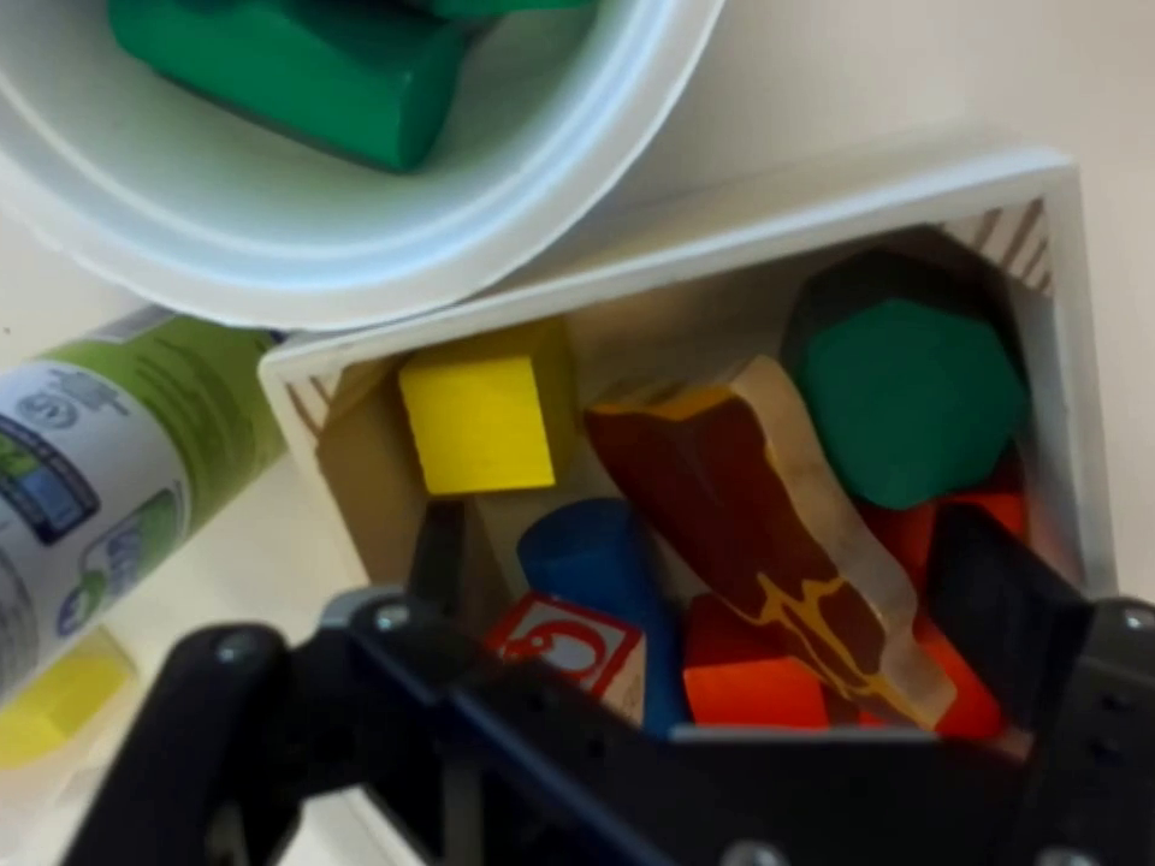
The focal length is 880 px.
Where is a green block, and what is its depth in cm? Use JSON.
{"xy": [899, 359], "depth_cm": 15.3}
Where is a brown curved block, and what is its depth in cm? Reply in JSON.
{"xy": [706, 446], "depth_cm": 16.4}
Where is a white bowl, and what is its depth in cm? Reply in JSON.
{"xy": [247, 230], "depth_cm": 15.4}
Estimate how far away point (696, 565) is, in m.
0.190
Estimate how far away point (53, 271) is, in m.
0.227
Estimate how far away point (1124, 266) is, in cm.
17.7
